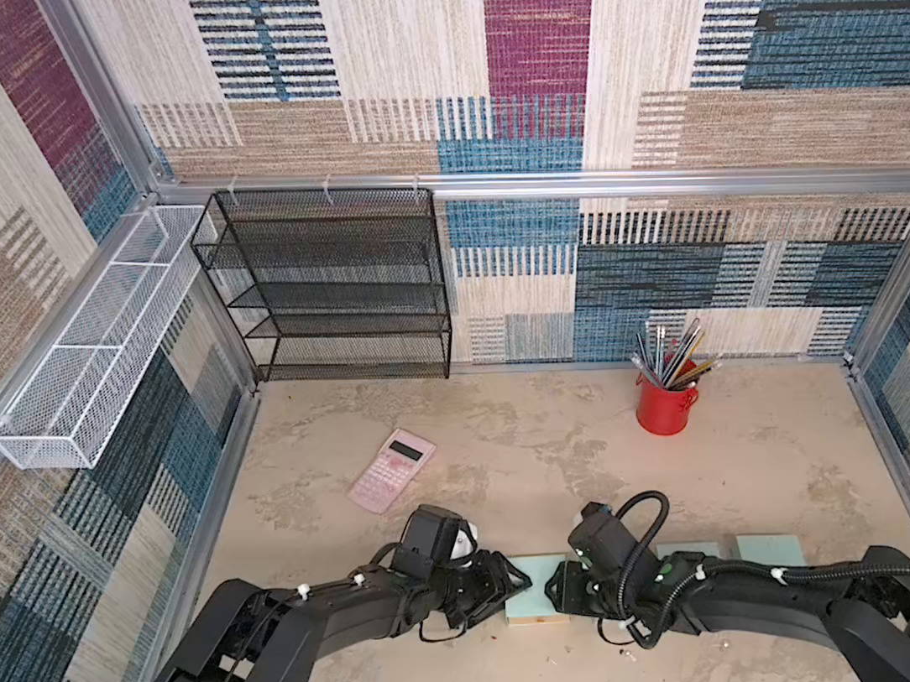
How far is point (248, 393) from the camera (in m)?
1.25
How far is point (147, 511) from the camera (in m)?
0.94
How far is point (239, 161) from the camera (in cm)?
93.3
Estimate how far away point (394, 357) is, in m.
1.25
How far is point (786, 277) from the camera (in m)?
1.13
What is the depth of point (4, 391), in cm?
67.4
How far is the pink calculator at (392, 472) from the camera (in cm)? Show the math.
Opposite edges: (364, 508), (419, 435)
Real size: about 15.6 cm
Apparent size = sqrt((419 - 364)^2 + (508 - 435)^2) = 91 px
Focal length: about 640 px
Depth = focal length * real size / apparent size = 640 * 15.6 / 91 = 109.7 cm
